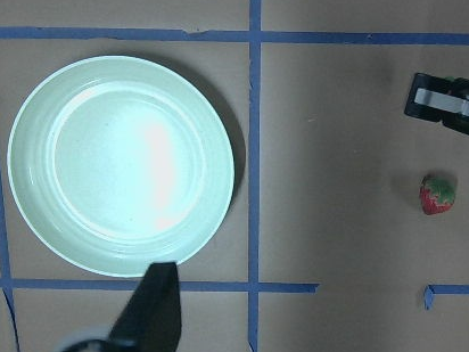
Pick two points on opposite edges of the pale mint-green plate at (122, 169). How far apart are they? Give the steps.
True size: about 19.9 cm
Opposite edges: (15, 198), (226, 131)
Size in the image = sqrt((226 - 15)^2 + (198 - 131)^2) = 221 px
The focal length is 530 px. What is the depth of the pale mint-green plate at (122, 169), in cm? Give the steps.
Depth = focal length * true size / size in the image = 530 * 19.9 / 221 = 47.7 cm
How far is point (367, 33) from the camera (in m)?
0.466
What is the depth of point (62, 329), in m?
0.525
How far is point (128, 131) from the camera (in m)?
0.480
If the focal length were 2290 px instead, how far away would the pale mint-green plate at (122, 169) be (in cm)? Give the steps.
Depth = focal length * true size / size in the image = 2290 * 19.9 / 221 = 206.2 cm
